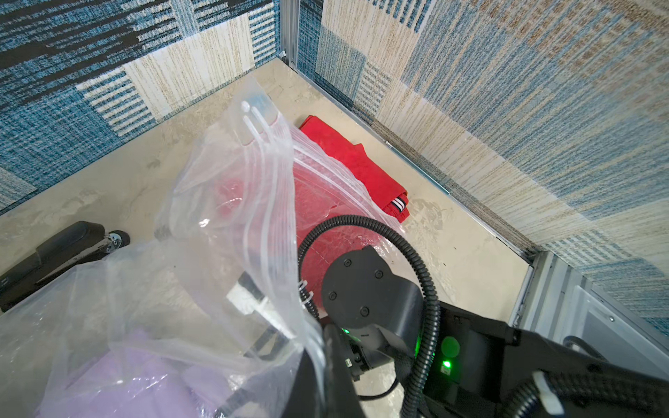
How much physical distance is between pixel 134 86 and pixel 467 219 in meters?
0.662

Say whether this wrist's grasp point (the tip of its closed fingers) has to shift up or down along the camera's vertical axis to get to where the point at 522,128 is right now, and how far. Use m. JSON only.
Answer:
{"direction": "up", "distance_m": 0.162}

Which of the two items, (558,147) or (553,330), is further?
(553,330)

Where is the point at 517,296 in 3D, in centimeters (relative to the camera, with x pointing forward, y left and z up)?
(42.5, -35.4, -15.9)

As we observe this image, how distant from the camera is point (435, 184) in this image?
0.554m

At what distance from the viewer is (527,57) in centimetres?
31.8

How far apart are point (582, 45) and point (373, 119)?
35.7cm

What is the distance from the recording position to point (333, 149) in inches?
17.70

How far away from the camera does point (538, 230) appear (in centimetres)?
45.8

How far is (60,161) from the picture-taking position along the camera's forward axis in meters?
0.390

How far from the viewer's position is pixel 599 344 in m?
0.408

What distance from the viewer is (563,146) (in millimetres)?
347

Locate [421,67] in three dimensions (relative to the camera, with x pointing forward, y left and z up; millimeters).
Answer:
(427, -180, 233)

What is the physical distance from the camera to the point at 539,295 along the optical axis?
43.0 centimetres

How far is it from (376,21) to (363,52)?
0.062 metres

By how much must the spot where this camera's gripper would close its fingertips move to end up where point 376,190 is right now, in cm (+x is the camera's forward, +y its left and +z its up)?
(31.5, -9.3, 7.1)

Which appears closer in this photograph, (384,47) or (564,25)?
(564,25)

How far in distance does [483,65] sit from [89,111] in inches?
24.78

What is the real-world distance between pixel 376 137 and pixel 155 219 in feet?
1.527

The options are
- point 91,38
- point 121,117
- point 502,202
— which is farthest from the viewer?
point 502,202

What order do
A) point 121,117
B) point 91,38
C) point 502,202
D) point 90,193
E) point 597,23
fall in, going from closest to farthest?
point 597,23, point 91,38, point 90,193, point 121,117, point 502,202

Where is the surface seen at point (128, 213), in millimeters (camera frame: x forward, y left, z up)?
(386, 323, -17)

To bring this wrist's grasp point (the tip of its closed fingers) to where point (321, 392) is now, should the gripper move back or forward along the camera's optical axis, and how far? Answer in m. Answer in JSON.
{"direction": "back", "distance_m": 0.028}

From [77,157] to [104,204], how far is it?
0.336 feet

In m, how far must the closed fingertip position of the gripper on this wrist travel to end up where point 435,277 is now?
0.384

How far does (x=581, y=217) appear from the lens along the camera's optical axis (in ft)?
1.276

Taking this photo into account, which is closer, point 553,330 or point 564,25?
point 564,25
